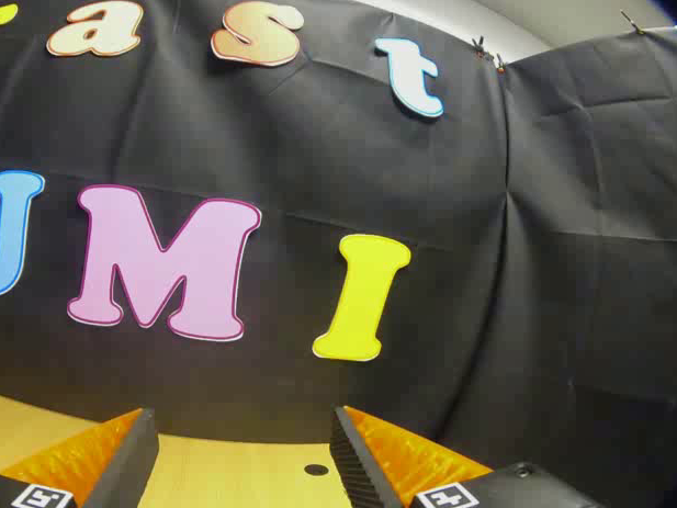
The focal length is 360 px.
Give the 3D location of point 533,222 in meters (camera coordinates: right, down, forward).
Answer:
(0.620, -0.111, 0.976)

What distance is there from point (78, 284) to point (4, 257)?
0.20m

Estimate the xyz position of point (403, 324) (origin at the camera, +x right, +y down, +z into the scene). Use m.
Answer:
(0.169, 0.196, 0.866)

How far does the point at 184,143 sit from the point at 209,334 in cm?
45.4

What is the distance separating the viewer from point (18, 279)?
1.671 ft

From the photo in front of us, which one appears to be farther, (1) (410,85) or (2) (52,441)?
(1) (410,85)

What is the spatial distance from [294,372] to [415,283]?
38.1 cm

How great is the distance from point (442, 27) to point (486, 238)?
92.7cm

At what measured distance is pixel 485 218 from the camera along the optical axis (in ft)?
3.17

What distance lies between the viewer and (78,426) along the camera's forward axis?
0.58 m

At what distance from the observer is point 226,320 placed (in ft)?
2.24

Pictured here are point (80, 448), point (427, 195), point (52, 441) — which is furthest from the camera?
point (427, 195)

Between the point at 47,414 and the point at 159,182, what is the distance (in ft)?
2.38

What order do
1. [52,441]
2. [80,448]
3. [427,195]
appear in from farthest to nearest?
[427,195] > [52,441] > [80,448]

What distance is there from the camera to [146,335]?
63.0 centimetres

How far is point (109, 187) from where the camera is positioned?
22.53 inches

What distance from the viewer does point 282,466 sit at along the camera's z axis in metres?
0.67

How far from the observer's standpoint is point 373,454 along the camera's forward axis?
10.3 centimetres

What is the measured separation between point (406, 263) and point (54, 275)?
802 mm

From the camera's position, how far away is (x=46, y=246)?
53.3 cm

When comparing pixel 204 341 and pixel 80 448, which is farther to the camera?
pixel 204 341

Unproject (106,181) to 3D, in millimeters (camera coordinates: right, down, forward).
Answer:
(-452, -173, 579)

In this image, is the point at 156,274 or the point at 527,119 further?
the point at 527,119
